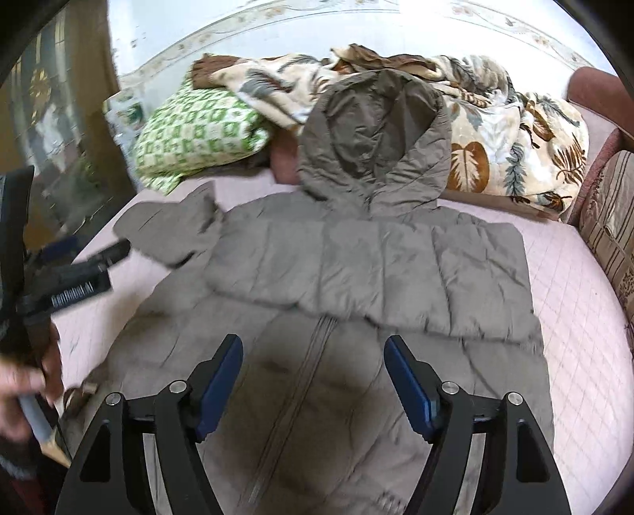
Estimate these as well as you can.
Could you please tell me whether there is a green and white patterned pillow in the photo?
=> Yes, a green and white patterned pillow is at the upper left.
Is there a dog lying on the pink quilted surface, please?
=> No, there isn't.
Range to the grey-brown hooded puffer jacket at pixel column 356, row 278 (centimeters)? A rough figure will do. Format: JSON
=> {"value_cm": 26}
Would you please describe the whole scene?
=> A grey-brown hooded puffer jacket is spread out on a pale pink quilted surface, with a leaf-patterned blanket and a green and white pillow behind it. Two dark gripper jaws with blue pads reach in from the bottom, and a hand holding a black device is at the left edge.
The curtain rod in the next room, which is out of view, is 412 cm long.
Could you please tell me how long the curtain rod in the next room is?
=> The curtain rod in the next room is 412 cm long.
